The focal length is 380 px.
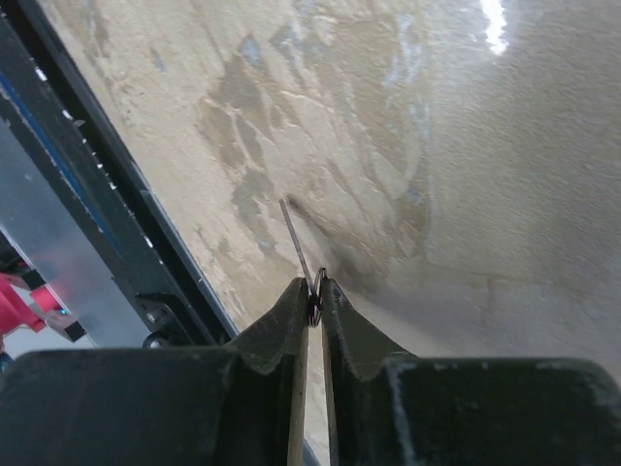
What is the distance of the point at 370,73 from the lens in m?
0.098

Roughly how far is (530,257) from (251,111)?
99 millimetres

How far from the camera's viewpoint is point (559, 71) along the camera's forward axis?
74 mm

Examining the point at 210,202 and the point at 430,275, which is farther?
the point at 210,202

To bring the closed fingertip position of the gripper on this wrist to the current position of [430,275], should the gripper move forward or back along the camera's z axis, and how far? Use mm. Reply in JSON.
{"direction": "back", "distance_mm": 25}

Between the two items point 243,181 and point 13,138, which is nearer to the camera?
point 243,181

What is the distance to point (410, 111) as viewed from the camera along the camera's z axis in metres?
0.097

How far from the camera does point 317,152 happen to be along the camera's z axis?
0.409 ft

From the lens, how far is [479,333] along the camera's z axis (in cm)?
12.5

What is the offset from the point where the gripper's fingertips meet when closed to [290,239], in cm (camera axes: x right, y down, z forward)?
(-1.0, -1.8, 1.1)

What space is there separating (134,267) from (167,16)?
21.2cm

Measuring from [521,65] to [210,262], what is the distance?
185mm

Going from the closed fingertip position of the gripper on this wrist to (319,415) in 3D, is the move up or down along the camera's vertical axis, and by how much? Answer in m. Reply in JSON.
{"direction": "down", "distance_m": 0.098}

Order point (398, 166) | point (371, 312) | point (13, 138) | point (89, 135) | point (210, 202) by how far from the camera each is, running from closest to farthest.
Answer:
1. point (398, 166)
2. point (371, 312)
3. point (210, 202)
4. point (89, 135)
5. point (13, 138)

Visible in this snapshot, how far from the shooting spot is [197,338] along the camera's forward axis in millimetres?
295

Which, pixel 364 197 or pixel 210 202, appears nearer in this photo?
pixel 364 197

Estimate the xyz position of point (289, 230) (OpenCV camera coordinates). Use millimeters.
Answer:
(-12, -3, 155)

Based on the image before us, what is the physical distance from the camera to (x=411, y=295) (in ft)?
0.442

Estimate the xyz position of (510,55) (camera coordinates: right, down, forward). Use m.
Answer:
(0.040, -0.038, 0.078)

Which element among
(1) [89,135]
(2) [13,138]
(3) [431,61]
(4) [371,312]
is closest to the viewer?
(3) [431,61]

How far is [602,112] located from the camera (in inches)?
2.90

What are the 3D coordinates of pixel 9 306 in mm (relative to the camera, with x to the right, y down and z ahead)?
(-657, 143, 802)

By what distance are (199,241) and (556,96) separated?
18.3 centimetres

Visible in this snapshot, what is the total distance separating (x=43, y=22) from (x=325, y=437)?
29.6 cm

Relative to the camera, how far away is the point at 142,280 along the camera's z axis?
0.301m

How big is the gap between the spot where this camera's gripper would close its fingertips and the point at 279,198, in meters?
0.036

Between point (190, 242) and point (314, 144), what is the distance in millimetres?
128
